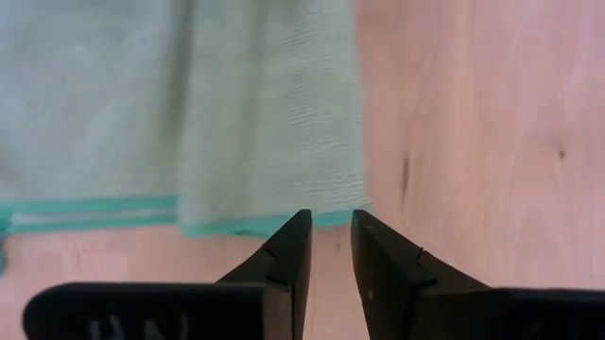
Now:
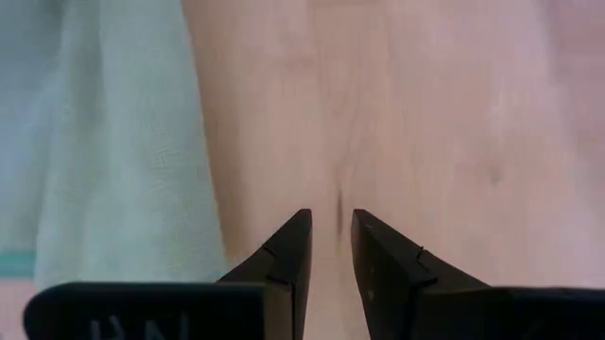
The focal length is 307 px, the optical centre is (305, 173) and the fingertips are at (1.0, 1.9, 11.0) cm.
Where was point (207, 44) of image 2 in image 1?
out of view
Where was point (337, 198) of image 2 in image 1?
[404, 159]
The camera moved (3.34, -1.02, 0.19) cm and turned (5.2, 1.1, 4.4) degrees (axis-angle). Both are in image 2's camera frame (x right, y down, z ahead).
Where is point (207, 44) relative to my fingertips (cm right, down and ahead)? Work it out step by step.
Match in image 1: out of view, so can't triangulate
Estimated depth: about 17.9 cm
Right of the camera = (x - centre x) * depth / focal length = (207 - 305) * 17.9 / 307 = -5.7 cm
Down from the camera = (y - centre y) * depth / focal length = (44 - 173) * 17.9 / 307 = -7.5 cm
From the fingertips = (right, down, depth) - fingertips = (-5.7, -7.5, 17.9) - (1.0, 1.9, 11.0) = (-6.7, -9.4, 6.9) cm
If I closed now, would that point be between the fingertips? no
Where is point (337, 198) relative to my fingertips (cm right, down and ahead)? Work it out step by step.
Match in image 1: (404, 159)
Lens distortion: small
Without the rotation = (404, 159) rotated by (-5.2, -1.1, -4.4) degrees = (397, 180)
Shift in x = 397 - 337 = 60 px
Pixels from centre = 397 - 305 = 92 px
Depth = (focal length * move right - pixels from centre * move ahead) / shift = (307 * 3.34 - 92 * 0.19) / 60 = (1025.38 - 17.48) / 60 = 1007.9 / 60 = 16.8 cm
Right of the camera = (x - centre x) * depth / focal length = (337 - 305) * 16.8 / 307 = 1.8 cm
Down from the camera = (y - centre y) * depth / focal length = (198 - 173) * 16.8 / 307 = 1.4 cm
From the fingertips = (right, down, depth) - fingertips = (1.8, 1.4, 16.8) - (1.0, 1.9, 11.0) = (0.8, -0.5, 5.8) cm
If I closed now, would that point be between the fingertips? no
